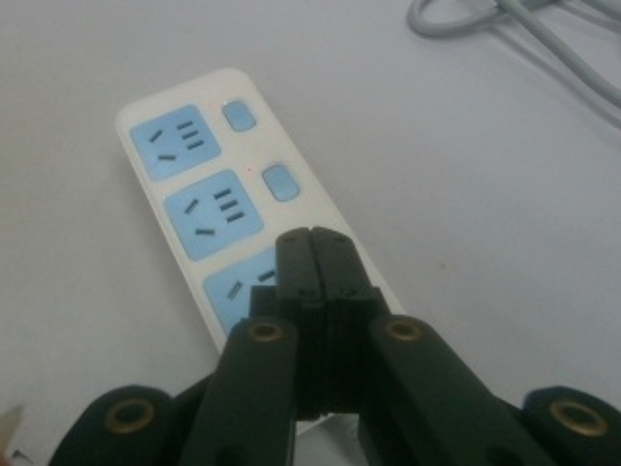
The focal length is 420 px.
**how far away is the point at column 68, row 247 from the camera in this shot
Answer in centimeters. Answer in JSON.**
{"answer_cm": 19}

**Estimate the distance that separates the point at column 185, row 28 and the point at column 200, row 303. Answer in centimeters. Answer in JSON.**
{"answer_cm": 19}

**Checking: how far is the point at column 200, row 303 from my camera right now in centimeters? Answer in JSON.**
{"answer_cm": 16}

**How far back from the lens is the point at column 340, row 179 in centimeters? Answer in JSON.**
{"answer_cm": 22}

